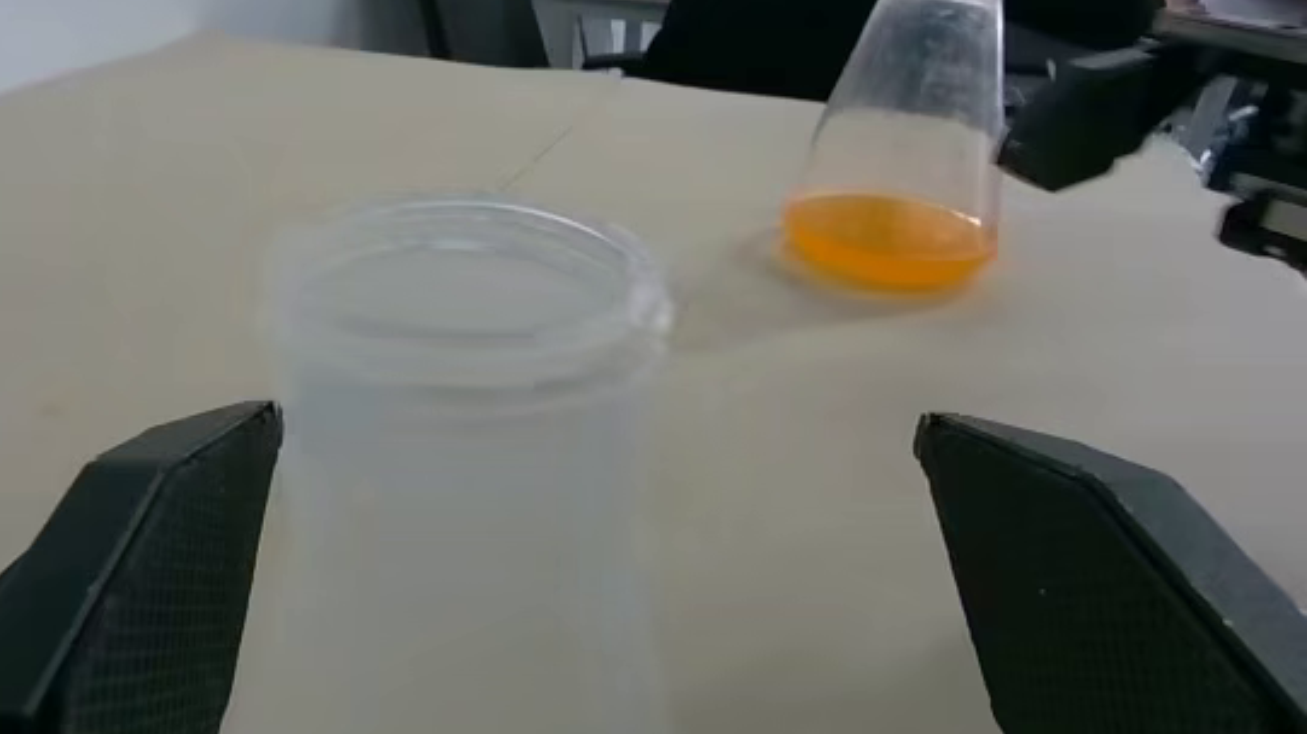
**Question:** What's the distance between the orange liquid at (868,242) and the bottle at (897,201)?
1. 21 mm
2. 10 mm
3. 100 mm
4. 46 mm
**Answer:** 1.

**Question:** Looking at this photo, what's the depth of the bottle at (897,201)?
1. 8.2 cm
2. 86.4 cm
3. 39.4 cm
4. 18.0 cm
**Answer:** 3.

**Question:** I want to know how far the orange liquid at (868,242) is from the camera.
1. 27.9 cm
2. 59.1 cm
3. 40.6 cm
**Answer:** 3.

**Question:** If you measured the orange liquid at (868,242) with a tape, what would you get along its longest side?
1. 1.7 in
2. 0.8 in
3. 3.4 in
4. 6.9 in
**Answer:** 3.

